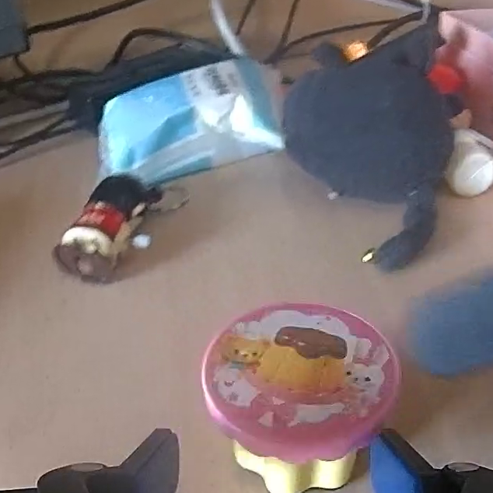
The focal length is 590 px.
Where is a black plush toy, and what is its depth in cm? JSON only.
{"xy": [366, 125], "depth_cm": 26.2}
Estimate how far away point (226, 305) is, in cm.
24.8
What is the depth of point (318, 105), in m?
0.27
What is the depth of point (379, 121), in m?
0.26
